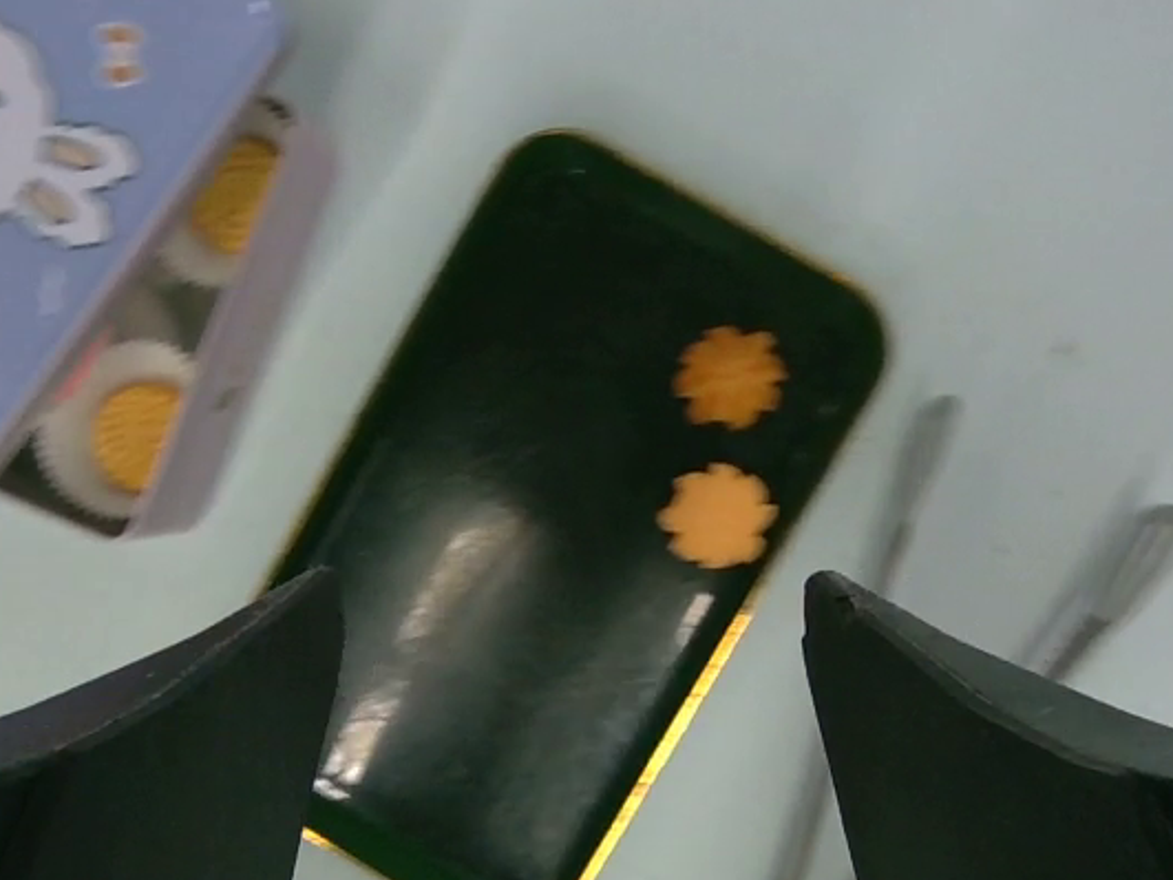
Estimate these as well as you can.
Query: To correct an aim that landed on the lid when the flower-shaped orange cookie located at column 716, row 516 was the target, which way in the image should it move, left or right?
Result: right
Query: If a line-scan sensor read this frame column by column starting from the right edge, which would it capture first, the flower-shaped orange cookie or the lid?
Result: the flower-shaped orange cookie
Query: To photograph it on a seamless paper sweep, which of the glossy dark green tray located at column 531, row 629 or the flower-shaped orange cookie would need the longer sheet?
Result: the glossy dark green tray
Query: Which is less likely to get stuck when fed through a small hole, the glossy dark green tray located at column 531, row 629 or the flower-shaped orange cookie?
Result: the flower-shaped orange cookie
